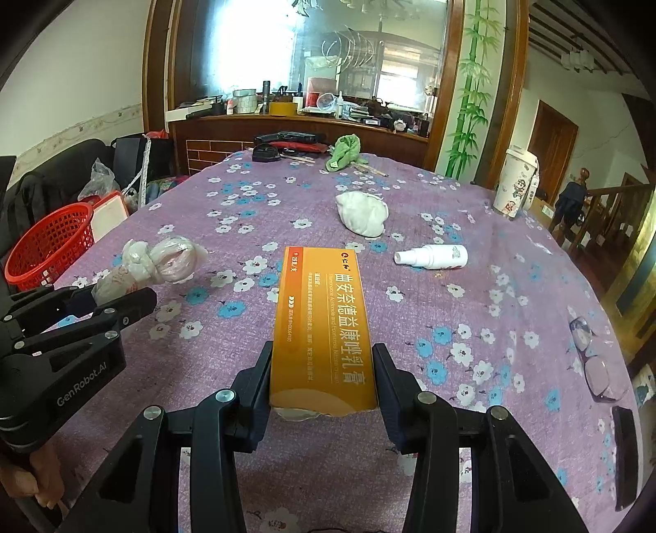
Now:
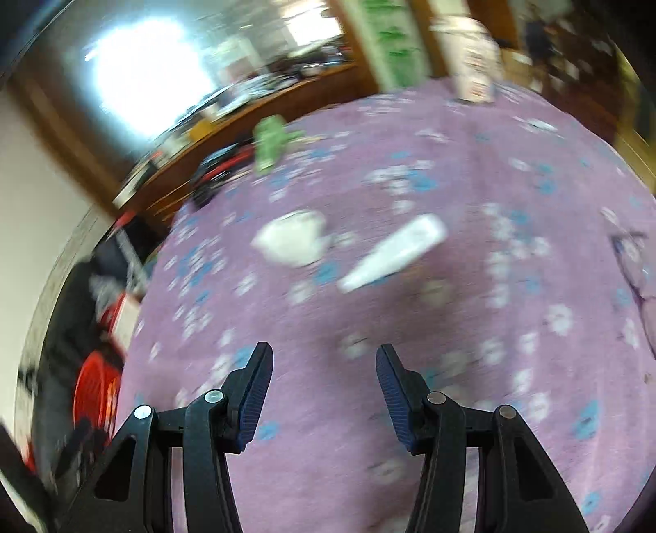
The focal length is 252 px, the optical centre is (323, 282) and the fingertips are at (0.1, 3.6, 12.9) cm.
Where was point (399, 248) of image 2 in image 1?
[440, 252]
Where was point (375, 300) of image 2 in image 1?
[413, 276]
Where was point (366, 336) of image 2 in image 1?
[403, 292]
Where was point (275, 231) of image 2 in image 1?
[358, 197]
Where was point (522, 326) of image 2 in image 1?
[506, 331]
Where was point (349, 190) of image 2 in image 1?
[403, 212]
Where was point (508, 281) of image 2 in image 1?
[500, 306]
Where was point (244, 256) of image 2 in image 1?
[301, 206]
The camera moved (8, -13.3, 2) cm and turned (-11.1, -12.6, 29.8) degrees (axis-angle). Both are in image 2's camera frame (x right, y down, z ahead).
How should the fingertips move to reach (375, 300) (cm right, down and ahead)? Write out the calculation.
Same point in image 1: (413, 276)
Lens distortion: small
With the camera's turn undone = (413, 276) rotated by (11.1, 12.6, -29.8) degrees = (454, 158)
Shift in y = 158 − 300 = -142 px
Pixels from centre = 158 − 282 = -124 px
Depth = (focal length × move down − pixels from centre × move ahead) / shift = (252 × (-13.3) − (-124) × 2) / (-142) = (-3351.6 − (-248)) / (-142) = -3103.6 / (-142) = 21.9 cm
Right of the camera = (x − centre x) × depth / focal length = (375 − 323) × 21.9 / 252 = 4.5 cm
Down from the camera = (y − centre y) × depth / focal length = (300 − 282) × 21.9 / 252 = 1.6 cm
From the fingertips = (right, down, depth) − fingertips = (4.5, 1.6, 21.9) − (0.1, 3.6, 12.9) = (4.4, -2.0, 9.0) cm
If I closed now, would that point be between the fingertips? no
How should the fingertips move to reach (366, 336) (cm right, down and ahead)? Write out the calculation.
Same point in image 1: (403, 292)
Lens distortion: small
With the camera's turn undone = (403, 292) rotated by (11.1, 12.6, -29.8) degrees = (451, 181)
Shift in y = 181 − 336 = -155 px
Pixels from centre = 181 − 282 = -101 px
Depth = (focal length × move down − pixels from centre × move ahead) / shift = (252 × (-13.3) − (-101) × 2) / (-155) = (-3351.6 − (-202)) / (-155) = -3149.6 / (-155) = 20.3 cm
Right of the camera ≈ 3.6 cm
Down from the camera ≈ 4.5 cm
From the fingertips = (right, down, depth) − fingertips = (3.6, 4.5, 20.3) − (0.1, 3.6, 12.9) = (3.5, 0.9, 7.4) cm
If I closed now, would that point be between the fingertips? no
